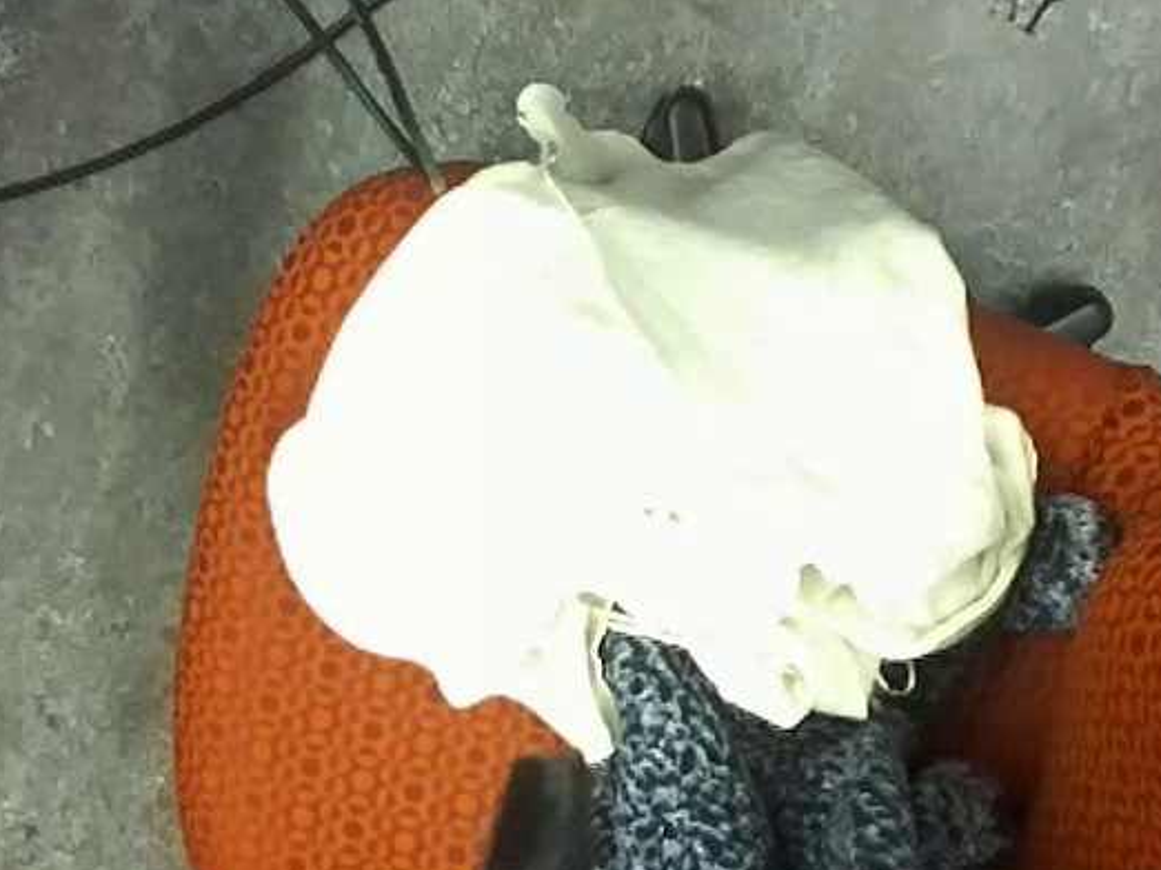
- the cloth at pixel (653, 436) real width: 34.3 cm
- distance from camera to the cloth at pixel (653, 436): 74.4 cm
